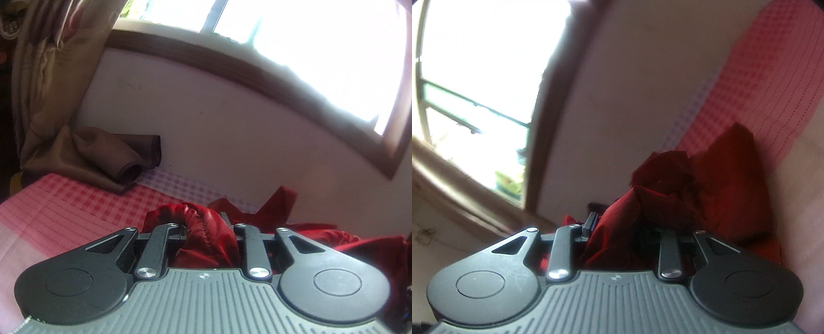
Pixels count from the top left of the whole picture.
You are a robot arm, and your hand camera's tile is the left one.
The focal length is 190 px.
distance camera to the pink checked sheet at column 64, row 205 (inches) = 13
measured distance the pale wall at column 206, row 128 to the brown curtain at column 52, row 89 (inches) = 20
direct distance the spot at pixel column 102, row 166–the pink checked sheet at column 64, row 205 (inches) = 6
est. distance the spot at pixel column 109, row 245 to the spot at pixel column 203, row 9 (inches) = 26
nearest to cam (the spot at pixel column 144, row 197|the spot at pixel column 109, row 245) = spot at pixel column 109, row 245
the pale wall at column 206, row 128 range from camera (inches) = 21
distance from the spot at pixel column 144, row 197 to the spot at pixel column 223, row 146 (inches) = 10
